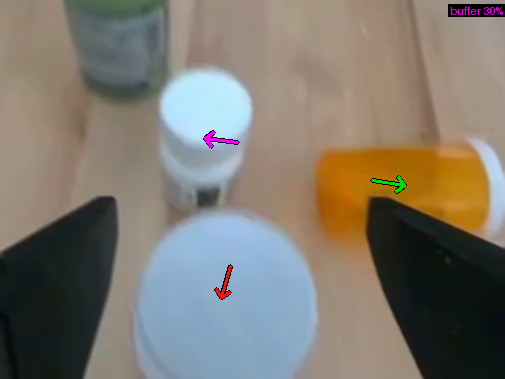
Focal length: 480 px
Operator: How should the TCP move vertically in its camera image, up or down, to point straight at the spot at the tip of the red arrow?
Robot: Down
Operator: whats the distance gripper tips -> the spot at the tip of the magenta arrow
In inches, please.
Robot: 2.4 inches
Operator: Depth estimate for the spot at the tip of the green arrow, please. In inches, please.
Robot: 7.8 inches
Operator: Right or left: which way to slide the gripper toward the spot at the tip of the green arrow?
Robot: Right
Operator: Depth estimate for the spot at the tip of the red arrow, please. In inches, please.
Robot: 4.4 inches
